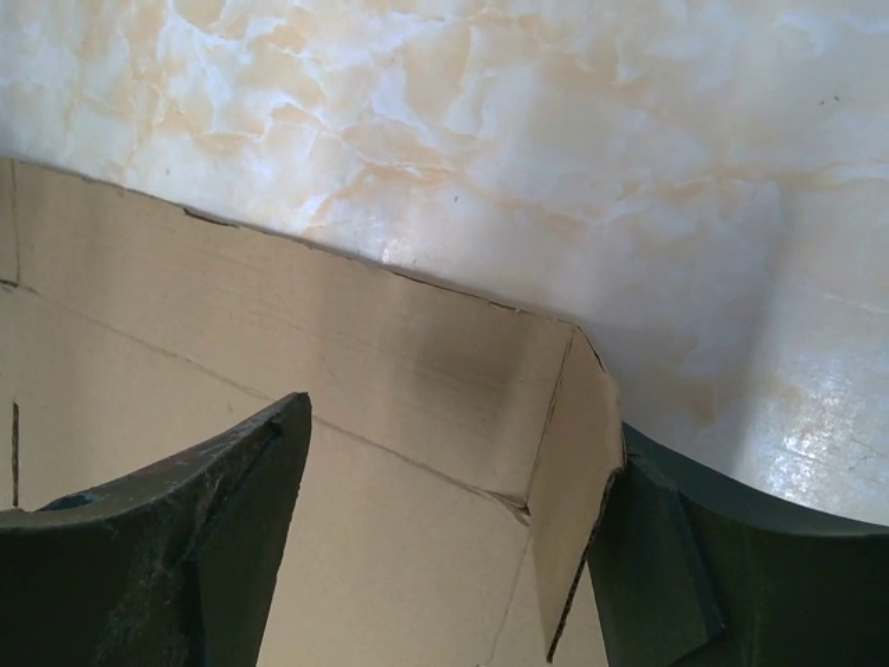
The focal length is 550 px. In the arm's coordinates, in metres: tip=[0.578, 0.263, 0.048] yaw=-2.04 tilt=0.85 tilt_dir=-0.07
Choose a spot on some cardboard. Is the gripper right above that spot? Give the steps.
Cardboard: pixel (467, 450)
Going straight down, the gripper lands at: (458, 396)
Gap right in the image ~ 0.003 m
Gap up in the image ~ -0.017 m
Image right, in the arm's axes = (cos(yaw), sin(yaw)) = (cos(-2.04), sin(-2.04)) = (-0.452, -0.892)
Image up, in the arm's axes = (-sin(yaw), cos(yaw)) = (0.892, -0.452)
Move = gap right * image right + gap up * image up = 0.003 * (-0.452, -0.892) + (-0.017) * (0.892, -0.452) = (-0.017, 0.005) m
Goal = tip + move = (0.578, 0.263) + (-0.017, 0.005) = (0.561, 0.268) m
Distance to move = sqrt((-0.017)**2 + 0.005**2) = 0.018 m
Lined up (within 0.02 m)? 0.018 < 0.02, so yes
